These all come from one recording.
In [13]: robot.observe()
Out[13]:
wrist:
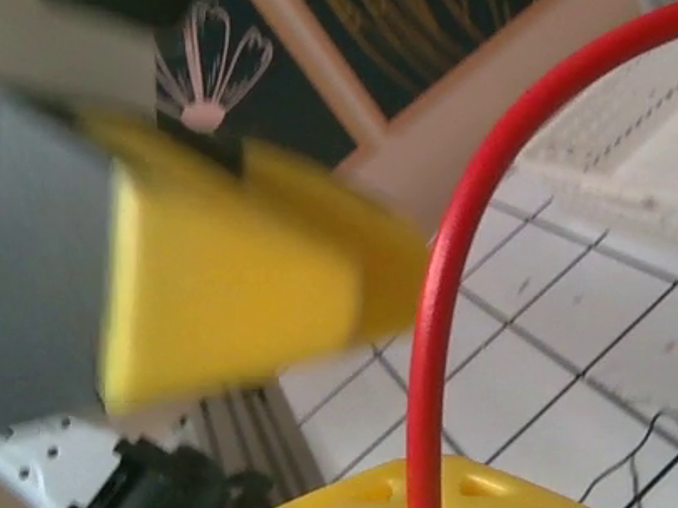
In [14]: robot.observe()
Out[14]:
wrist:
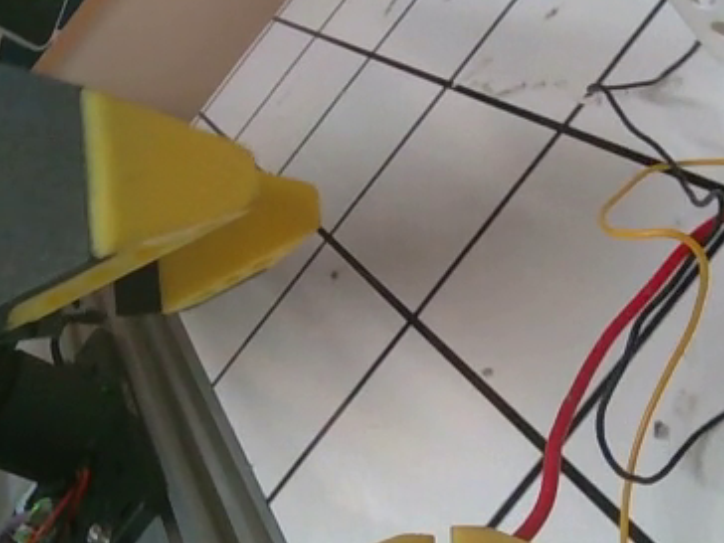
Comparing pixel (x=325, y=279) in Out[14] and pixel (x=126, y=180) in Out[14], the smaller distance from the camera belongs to pixel (x=126, y=180) in Out[14].
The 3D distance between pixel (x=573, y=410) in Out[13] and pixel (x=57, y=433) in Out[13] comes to 33.4cm.
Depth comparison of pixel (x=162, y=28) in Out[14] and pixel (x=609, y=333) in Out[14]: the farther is pixel (x=162, y=28) in Out[14].
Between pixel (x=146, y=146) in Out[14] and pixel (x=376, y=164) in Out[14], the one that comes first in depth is pixel (x=146, y=146) in Out[14].
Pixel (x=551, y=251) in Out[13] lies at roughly 57.7cm from the camera.
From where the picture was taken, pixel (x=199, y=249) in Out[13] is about 10.0cm away.
